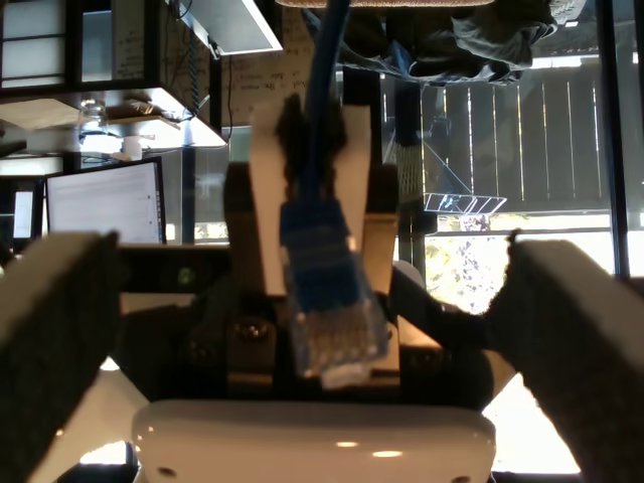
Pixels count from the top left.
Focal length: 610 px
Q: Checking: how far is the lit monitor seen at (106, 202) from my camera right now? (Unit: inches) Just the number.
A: 90.6
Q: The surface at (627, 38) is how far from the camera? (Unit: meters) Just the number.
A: 2.640
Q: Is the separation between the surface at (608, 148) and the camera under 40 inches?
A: no
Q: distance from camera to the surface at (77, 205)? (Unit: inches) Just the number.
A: 92.3
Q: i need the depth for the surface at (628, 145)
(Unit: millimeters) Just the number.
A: 2607
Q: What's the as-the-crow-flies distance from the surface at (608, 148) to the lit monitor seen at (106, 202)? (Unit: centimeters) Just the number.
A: 205.9
